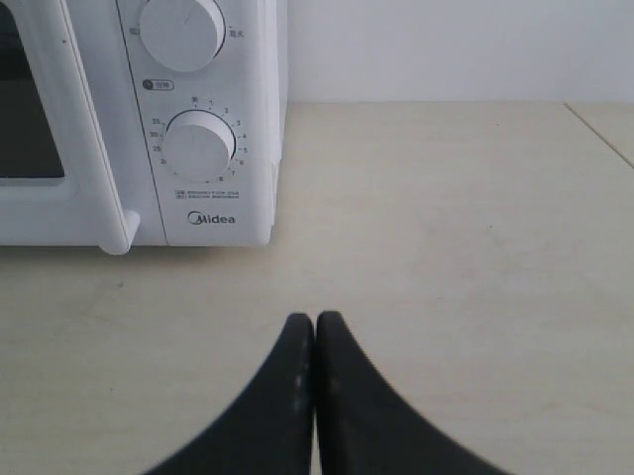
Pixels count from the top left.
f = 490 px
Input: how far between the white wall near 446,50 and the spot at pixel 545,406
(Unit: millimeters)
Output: about 460 mm
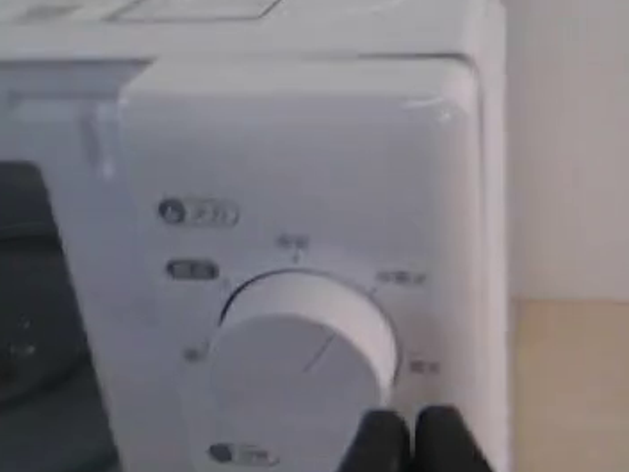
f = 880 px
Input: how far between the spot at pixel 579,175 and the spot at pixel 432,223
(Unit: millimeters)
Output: about 353 mm
